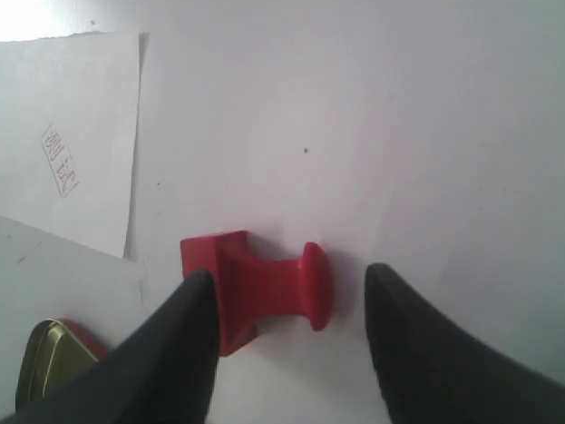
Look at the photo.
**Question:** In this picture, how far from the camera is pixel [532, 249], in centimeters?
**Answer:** I'd estimate 12.1 centimeters.

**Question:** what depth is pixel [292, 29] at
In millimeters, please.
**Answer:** Its depth is about 157 millimeters.

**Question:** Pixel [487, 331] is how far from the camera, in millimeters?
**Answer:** 128 millimeters, roughly.

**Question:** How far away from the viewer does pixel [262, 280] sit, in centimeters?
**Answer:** Pixel [262, 280] sits about 14.4 centimeters away.

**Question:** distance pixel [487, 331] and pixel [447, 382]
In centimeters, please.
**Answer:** That's roughly 7.0 centimeters.

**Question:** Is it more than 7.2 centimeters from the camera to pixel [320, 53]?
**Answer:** yes

